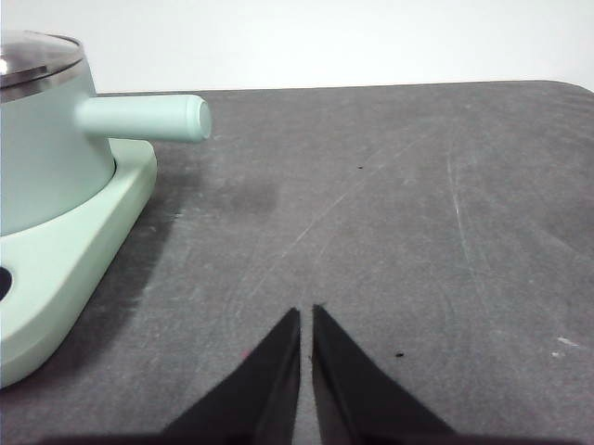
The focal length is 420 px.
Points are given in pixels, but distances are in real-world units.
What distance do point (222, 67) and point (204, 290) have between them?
48.3 cm

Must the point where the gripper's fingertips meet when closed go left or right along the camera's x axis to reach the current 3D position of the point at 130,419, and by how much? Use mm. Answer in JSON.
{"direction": "left", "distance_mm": 92}

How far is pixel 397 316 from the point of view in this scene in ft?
0.897

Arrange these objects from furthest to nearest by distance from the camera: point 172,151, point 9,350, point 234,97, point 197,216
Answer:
1. point 234,97
2. point 172,151
3. point 197,216
4. point 9,350

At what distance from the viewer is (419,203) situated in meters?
0.388

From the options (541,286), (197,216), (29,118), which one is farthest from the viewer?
(197,216)

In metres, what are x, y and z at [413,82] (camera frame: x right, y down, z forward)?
(0.179, -0.229, 0.691)

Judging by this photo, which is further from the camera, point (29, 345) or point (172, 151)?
point (172, 151)

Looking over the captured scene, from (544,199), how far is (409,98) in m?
0.304

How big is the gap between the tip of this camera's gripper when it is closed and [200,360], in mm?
150

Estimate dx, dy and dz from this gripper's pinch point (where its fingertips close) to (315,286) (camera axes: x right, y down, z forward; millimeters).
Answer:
(7, 17, 175)

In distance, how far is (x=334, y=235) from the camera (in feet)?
1.143

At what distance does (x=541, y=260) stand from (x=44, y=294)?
1.085ft

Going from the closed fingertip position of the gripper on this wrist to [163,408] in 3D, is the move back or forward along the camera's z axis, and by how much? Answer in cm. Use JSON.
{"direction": "forward", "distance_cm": 10.1}

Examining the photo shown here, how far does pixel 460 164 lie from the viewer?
17.78 inches

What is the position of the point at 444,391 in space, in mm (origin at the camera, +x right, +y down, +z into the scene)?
(76, 93, 229)

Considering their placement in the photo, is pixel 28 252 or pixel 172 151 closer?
pixel 28 252

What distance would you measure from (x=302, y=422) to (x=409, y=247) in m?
0.167

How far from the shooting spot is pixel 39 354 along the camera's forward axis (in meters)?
0.217

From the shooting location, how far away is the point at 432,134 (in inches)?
20.41

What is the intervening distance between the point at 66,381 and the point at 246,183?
0.791 ft

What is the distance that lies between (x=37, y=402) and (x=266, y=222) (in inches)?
8.05

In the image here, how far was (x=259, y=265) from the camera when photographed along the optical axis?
318 mm

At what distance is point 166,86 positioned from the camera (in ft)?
2.259

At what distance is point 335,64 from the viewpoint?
0.673 meters

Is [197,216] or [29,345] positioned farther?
[197,216]

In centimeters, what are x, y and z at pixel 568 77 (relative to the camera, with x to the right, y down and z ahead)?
(43.3, -23.7, 68.9)
